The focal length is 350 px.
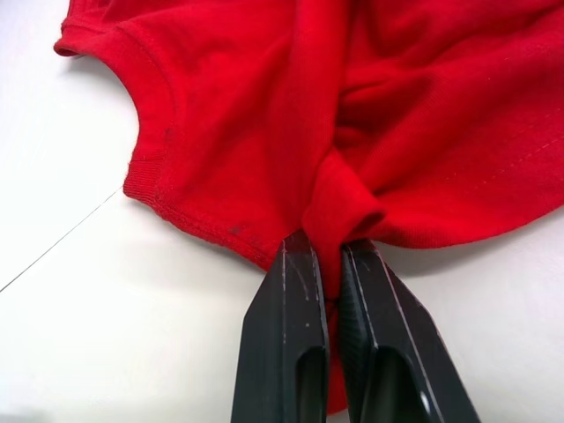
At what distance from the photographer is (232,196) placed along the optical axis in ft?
0.365

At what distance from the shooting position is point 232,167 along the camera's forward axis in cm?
11.7

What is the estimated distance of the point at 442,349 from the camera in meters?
0.058

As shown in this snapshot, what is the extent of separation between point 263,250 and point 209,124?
0.179ft

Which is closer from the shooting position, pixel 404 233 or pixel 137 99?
pixel 404 233

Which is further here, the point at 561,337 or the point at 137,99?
the point at 137,99

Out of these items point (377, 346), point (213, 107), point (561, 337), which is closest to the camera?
point (377, 346)

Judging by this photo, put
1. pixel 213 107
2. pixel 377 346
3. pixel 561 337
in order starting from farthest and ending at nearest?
pixel 213 107 > pixel 561 337 > pixel 377 346

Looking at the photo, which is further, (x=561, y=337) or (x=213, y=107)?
(x=213, y=107)

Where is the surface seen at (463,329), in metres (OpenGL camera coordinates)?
(0.046, -0.030, -0.087)

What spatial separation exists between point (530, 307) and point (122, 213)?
0.134 m

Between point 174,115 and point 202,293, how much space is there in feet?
0.235

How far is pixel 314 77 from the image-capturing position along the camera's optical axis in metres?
0.098

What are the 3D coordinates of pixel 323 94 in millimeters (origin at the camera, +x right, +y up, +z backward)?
(12, 32, -96)

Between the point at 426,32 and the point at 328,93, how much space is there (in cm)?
3.2

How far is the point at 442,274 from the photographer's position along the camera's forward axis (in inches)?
3.55

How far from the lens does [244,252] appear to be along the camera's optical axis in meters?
0.098

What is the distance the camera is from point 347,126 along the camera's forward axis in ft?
0.337

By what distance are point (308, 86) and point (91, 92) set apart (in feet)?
0.475

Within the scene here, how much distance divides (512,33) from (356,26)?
4.3 cm

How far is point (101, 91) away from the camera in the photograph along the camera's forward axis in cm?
18.2

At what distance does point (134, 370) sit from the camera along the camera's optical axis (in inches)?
4.23

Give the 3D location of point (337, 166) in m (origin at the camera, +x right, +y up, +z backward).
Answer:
(0.014, 0.011, -0.086)
